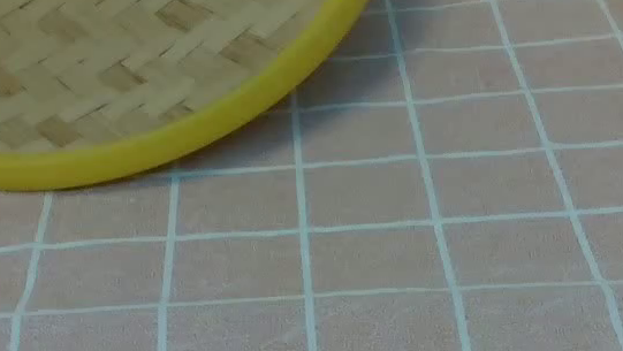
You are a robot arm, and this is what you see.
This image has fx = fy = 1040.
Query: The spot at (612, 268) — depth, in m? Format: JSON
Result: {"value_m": 0.348}
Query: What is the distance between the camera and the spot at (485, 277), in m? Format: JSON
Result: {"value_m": 0.344}
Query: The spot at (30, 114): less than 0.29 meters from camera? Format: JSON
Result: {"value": false}
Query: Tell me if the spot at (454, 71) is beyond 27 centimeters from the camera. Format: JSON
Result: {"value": true}
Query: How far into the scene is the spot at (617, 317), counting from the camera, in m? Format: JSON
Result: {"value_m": 0.329}
